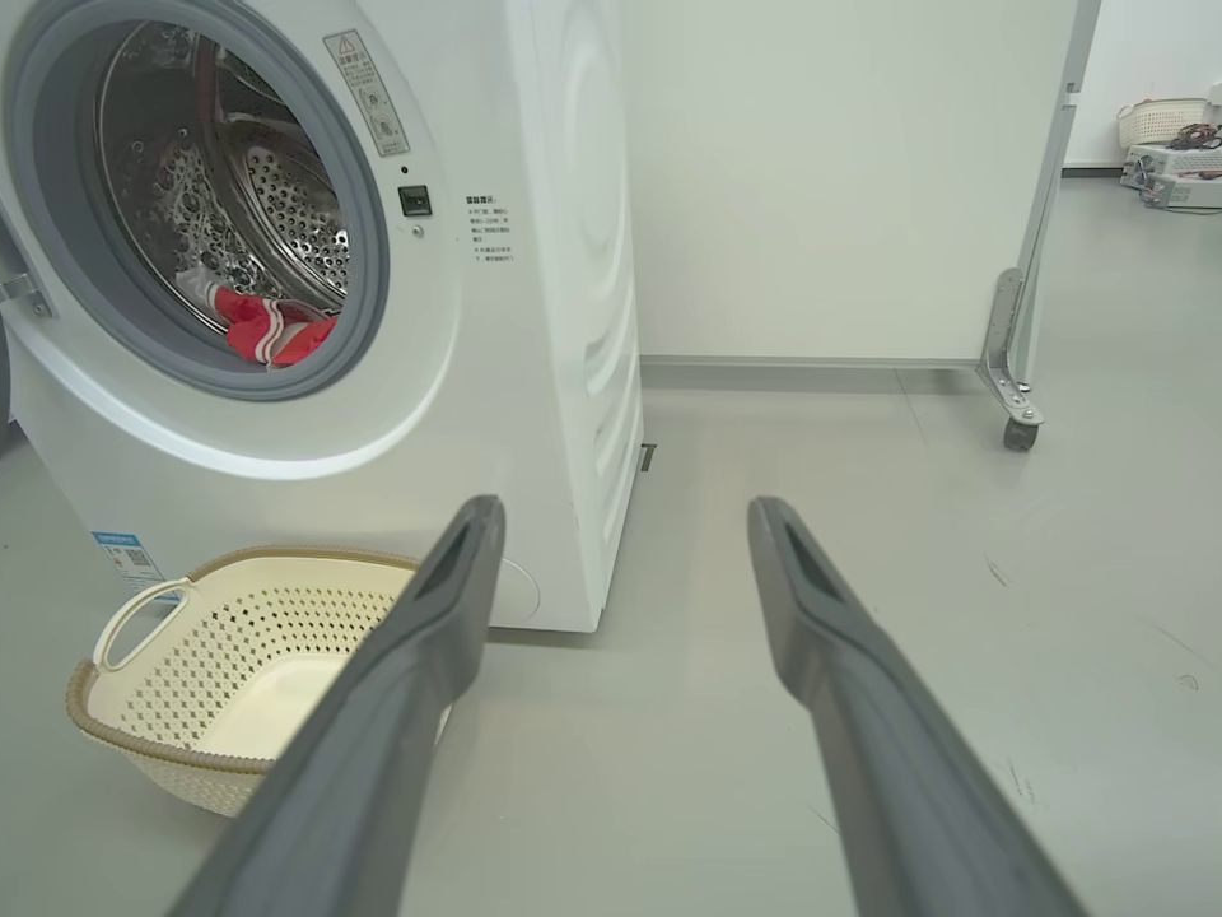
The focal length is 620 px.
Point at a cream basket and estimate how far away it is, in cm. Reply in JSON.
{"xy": [203, 702], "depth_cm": 65.0}
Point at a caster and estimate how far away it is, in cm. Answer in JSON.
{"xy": [1017, 431], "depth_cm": 95.4}
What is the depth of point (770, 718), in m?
0.619
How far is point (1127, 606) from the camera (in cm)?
69.2
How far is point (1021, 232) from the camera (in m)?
0.952
